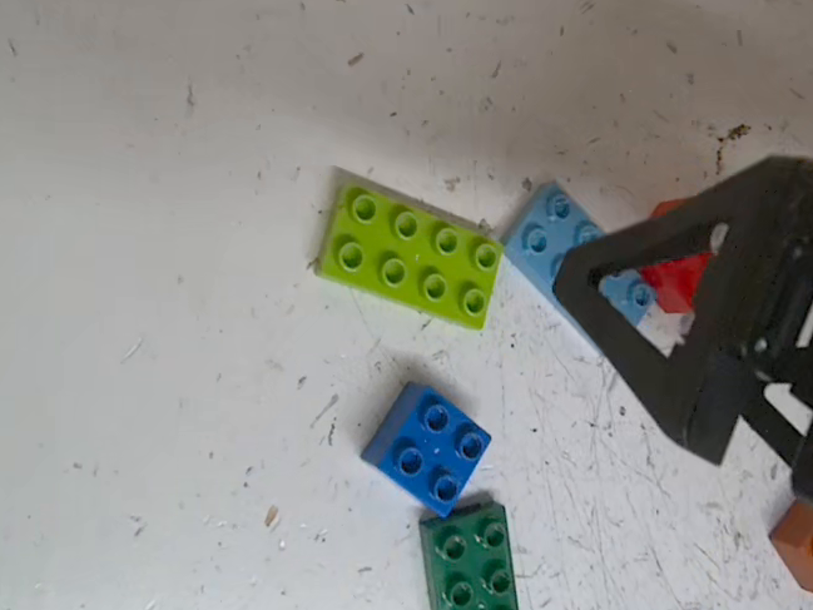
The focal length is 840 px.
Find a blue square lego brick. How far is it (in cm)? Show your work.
Pixel: (426, 449)
Edges: (385, 419), (470, 476)
Apparent size = √((470 - 385)² + (476 - 419)²) = 102 px
True size ≈ 3.6 cm
Distance from the camera = focal length × true size / apparent size = 840 × 3.6 / 102 = 29.6 cm
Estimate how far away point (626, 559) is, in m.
0.340
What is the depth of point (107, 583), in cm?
26.2
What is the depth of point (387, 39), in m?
0.302
